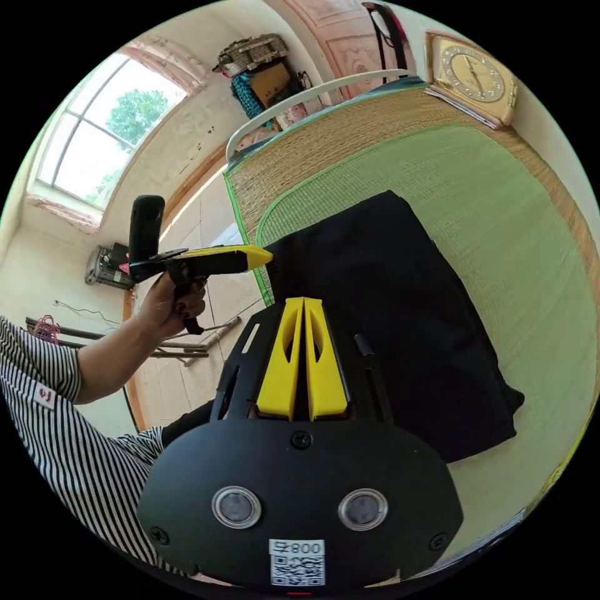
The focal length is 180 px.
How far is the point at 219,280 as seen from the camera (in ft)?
3.973

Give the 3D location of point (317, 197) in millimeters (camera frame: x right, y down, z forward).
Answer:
(31, -225, 327)

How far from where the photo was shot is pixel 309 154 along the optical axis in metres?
0.371

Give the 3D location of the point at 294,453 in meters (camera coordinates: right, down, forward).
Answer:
(-0.002, 0.043, 0.041)

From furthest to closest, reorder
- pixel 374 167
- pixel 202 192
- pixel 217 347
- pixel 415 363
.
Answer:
pixel 202 192 → pixel 217 347 → pixel 374 167 → pixel 415 363

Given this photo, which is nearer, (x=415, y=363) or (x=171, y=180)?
(x=415, y=363)

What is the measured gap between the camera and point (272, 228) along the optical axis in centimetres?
35.3

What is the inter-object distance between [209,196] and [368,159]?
2.131 meters

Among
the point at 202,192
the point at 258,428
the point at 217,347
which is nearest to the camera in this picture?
the point at 258,428

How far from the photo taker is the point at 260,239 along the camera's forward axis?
0.357 metres

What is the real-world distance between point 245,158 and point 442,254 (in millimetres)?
667

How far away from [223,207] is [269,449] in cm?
197.4

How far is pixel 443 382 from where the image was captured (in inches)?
6.78

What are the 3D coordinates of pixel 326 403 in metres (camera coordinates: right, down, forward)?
(0.009, 0.038, 0.061)

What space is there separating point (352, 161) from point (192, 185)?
2.994 metres

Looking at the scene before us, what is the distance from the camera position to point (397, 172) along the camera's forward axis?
27.2 cm

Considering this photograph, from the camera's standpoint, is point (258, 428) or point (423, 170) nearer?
point (258, 428)

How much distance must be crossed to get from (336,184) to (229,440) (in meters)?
0.417

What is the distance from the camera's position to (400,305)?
20.9cm

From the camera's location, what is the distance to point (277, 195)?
0.373 m

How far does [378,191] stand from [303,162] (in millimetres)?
229

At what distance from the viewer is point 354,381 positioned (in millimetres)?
68

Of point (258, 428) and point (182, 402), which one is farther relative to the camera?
point (182, 402)
